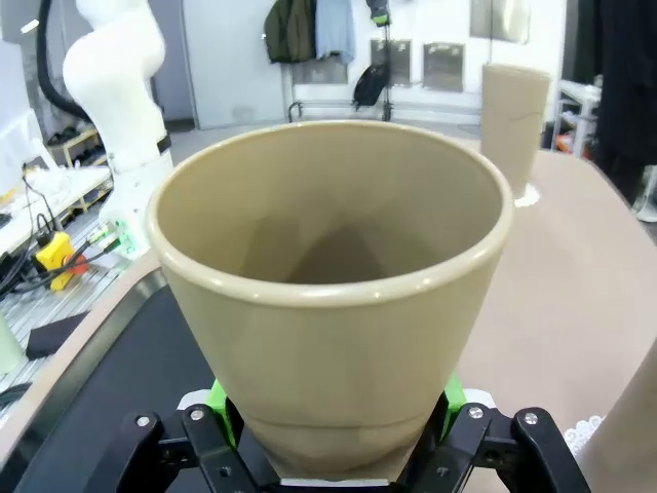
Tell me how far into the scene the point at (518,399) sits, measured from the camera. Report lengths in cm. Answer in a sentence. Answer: Seen from the camera, the point at (518,399) lies at a depth of 20.7 centimeters.
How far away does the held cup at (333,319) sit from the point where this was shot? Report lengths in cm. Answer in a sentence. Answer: Measured from the camera, the held cup at (333,319) is 5.6 centimeters away.
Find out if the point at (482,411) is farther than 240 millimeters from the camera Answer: no
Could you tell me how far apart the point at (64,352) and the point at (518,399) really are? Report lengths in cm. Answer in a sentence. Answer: The actual distance between the point at (64,352) and the point at (518,399) is close to 34.4 centimeters.
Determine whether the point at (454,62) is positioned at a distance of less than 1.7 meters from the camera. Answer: no
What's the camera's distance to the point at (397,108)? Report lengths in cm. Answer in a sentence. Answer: Along the camera's viewing axis, the point at (397,108) is 351.4 centimeters out.
